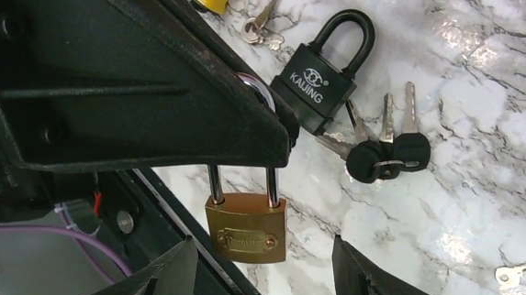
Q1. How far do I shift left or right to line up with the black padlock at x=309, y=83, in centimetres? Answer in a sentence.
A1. The left-right offset of the black padlock at x=309, y=83 with respect to the end effector is 3.0 cm to the right.

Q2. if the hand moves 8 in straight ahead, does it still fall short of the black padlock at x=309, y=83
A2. No.

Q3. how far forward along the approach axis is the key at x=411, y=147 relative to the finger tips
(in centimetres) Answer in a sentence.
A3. Projected onto the approach axis, the distance from the fingertips to the key at x=411, y=147 comes to 11.2 cm.

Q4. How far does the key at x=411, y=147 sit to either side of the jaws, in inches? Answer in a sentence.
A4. The left-right offset of the key at x=411, y=147 with respect to the end effector is 4.0 in to the right.

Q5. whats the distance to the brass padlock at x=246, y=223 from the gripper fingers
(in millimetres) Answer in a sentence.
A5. The brass padlock at x=246, y=223 lies roughly 23 mm from the fingertips.

